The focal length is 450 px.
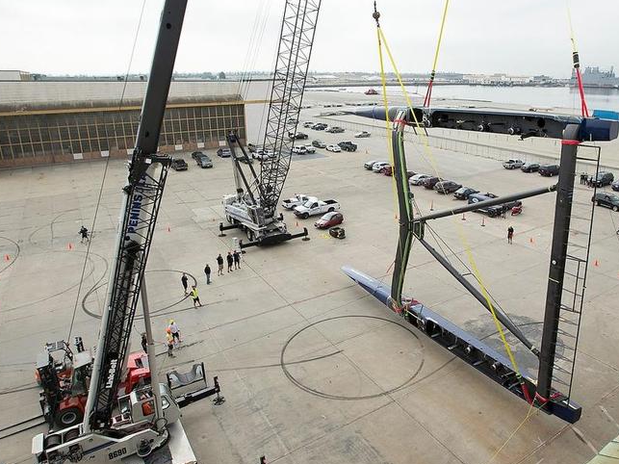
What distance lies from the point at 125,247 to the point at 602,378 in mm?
18054

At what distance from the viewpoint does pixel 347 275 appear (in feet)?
88.8

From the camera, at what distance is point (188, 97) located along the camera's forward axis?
66.6 m

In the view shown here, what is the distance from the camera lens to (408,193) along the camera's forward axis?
19.4 meters

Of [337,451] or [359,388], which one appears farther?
[359,388]

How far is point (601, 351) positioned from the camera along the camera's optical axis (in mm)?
18578

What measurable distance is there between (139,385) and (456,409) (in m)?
11.0

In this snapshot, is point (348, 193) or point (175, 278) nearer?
point (175, 278)

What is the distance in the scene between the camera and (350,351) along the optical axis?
1999 cm

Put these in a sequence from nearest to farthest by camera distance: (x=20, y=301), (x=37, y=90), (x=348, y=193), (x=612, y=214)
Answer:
(x=20, y=301), (x=612, y=214), (x=348, y=193), (x=37, y=90)

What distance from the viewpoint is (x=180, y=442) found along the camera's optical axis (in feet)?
47.0

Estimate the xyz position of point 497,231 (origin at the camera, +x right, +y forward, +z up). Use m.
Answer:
(14.70, 33.37, 0.03)

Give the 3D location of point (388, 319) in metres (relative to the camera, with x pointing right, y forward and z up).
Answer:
(4.03, 22.34, -4.30)

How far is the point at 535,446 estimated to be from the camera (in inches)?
565

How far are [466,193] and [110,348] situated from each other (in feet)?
115

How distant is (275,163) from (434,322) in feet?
66.7

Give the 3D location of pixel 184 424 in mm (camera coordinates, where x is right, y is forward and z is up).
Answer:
(-4242, 17104, -6682)

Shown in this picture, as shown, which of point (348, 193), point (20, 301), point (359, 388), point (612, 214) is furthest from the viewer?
point (348, 193)

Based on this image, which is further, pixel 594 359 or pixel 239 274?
pixel 239 274

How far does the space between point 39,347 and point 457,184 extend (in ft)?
124

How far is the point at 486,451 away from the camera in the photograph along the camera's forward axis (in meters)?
14.3

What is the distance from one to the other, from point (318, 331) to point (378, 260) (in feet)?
29.6

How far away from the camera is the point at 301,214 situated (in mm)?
38911
